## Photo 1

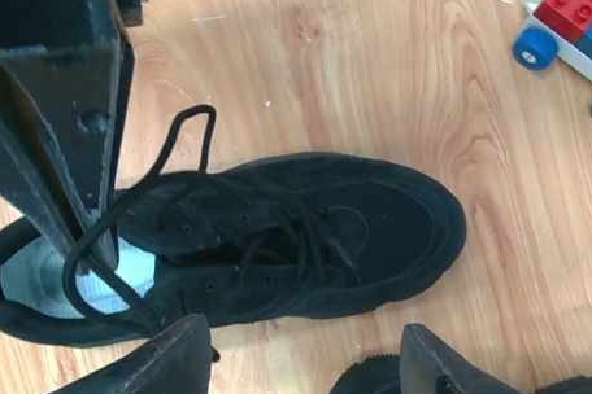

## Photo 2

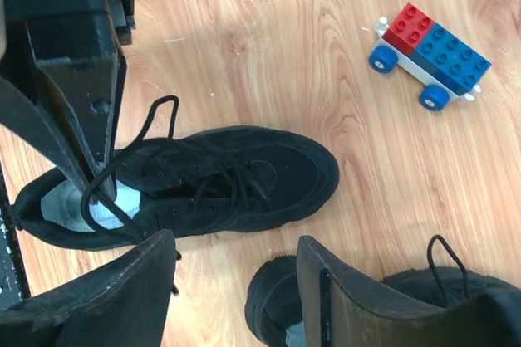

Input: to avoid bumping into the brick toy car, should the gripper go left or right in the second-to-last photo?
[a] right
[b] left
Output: b
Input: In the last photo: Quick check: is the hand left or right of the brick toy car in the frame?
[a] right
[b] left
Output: b
